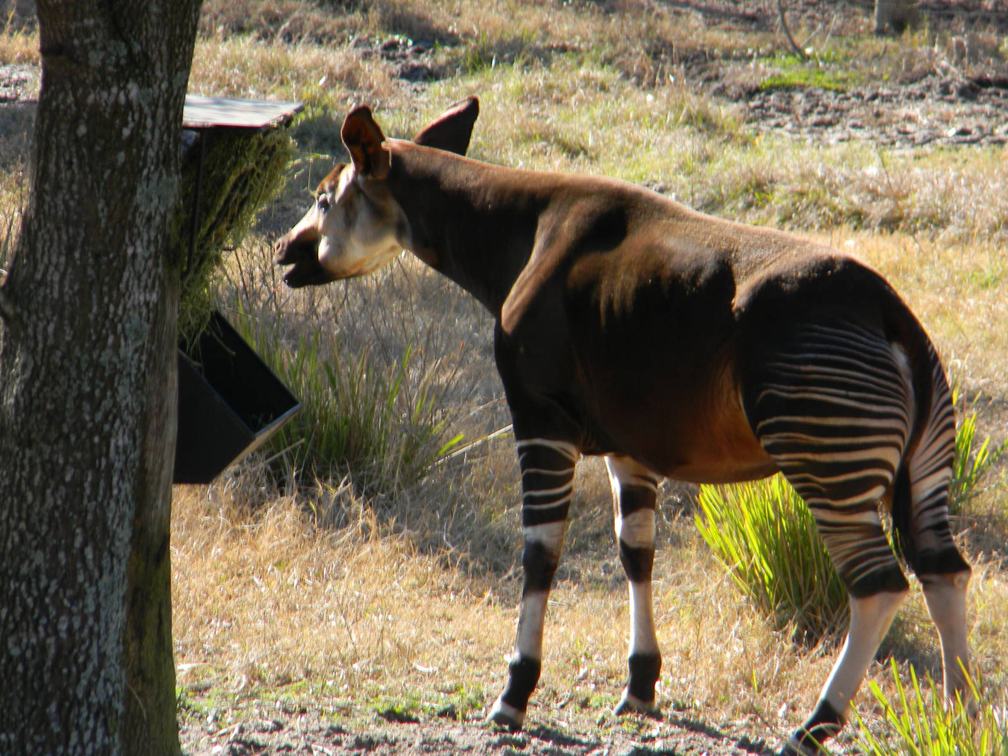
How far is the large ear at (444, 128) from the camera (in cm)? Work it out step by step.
Edges: (473, 95), (454, 153)
Real size ≈ 17.5 cm
Size in the image = √((473 − 454)² + (153 − 95)²) = 61 px
Focal length ≈ 9690 px
Depth = focal length × real size ÷ size in the image = 9690 × 17.5 ÷ 61 = 2779.9 cm
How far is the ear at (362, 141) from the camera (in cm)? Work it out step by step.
Edges: (352, 108), (383, 179)
Real size ≈ 21.8 cm
Size in the image = √((383 − 352)² + (179 − 108)²) = 77 px
Depth = focal length × real size ÷ size in the image = 9690 × 21.8 ÷ 77 = 2743.4 cm
